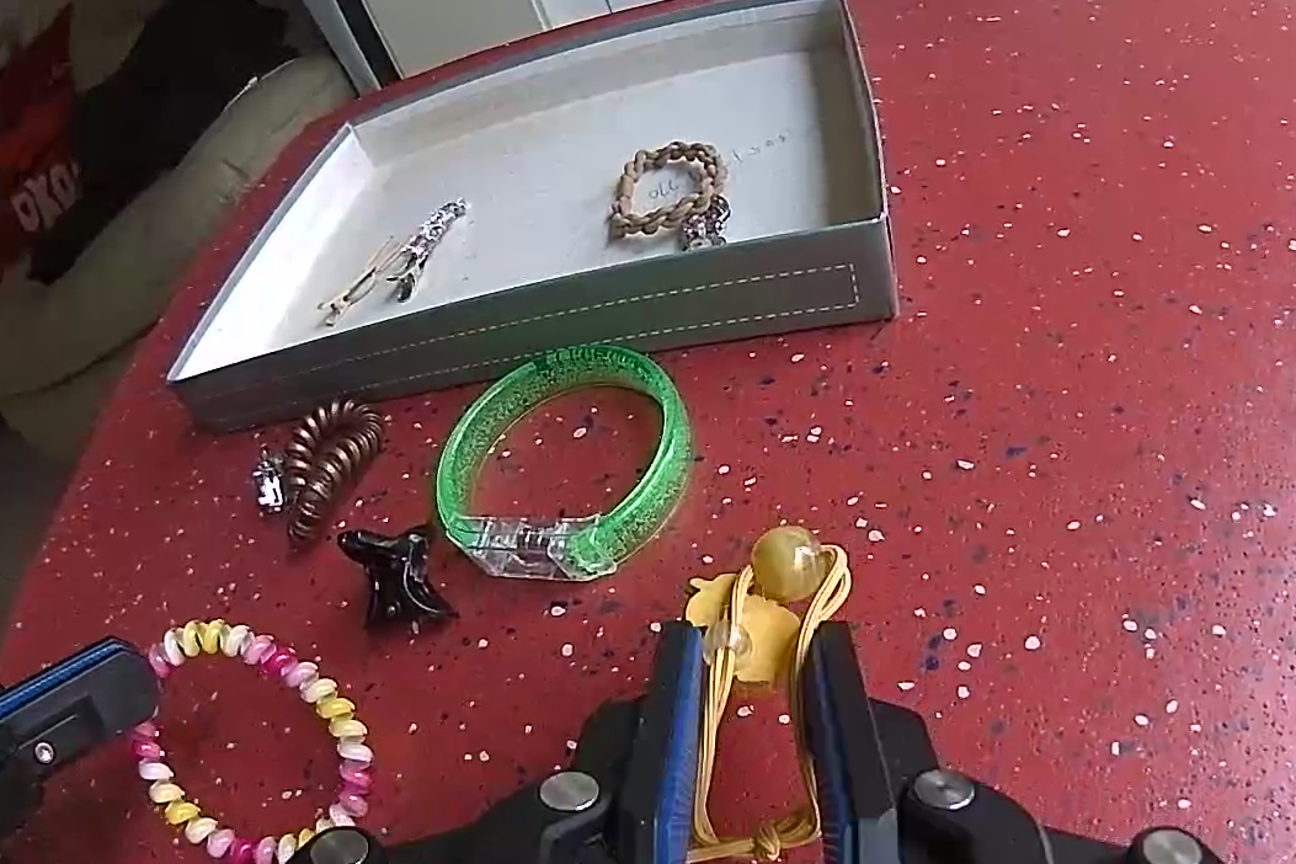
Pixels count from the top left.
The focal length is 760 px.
the gold bead near (785, 564) span across:
1.3 centimeters
depth at the gold bead near (785, 564):
13.0 centimeters
